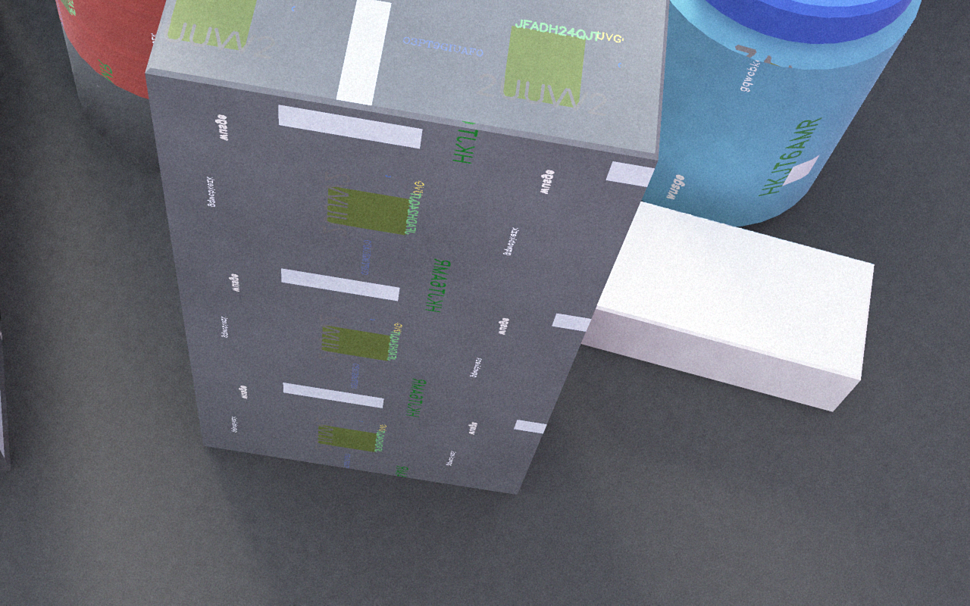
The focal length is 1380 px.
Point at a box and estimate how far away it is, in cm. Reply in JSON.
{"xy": [398, 217], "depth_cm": 27.5}
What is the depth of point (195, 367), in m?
0.35
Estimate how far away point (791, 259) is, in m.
0.42
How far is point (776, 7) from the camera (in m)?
0.36
